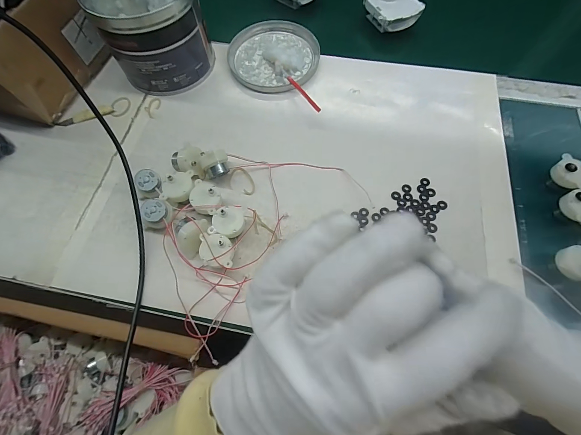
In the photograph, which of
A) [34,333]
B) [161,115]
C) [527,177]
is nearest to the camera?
[527,177]

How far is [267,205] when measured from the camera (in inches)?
12.40

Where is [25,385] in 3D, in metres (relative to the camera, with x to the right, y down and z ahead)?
(-0.382, 0.243, 0.402)

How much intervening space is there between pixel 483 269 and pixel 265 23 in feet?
1.45

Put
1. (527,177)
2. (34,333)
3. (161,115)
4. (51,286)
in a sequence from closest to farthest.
(51,286) < (527,177) < (161,115) < (34,333)

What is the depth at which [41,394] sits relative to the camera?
1.289ft

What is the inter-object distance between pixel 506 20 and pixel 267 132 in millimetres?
965

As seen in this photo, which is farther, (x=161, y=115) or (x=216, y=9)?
(x=216, y=9)

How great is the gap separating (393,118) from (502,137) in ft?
0.43

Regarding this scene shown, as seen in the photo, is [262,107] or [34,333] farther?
[34,333]

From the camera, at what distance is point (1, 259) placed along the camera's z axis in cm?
30.3

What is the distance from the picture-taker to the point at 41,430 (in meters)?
0.37

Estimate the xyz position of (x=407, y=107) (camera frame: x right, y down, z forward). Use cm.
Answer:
(15.3, -14.5, 36.6)

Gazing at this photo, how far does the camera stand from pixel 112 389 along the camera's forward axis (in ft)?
1.29

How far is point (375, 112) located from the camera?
0.37m

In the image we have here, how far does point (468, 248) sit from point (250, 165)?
0.844 feet

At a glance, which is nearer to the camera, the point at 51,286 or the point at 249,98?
the point at 51,286

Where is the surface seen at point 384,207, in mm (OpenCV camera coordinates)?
(105, -12, 313)

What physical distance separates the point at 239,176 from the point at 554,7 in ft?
3.24

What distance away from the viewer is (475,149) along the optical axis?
341mm

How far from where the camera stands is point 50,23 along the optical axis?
1.070 feet

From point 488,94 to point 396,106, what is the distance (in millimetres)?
123

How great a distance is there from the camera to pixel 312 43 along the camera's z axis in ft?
1.34
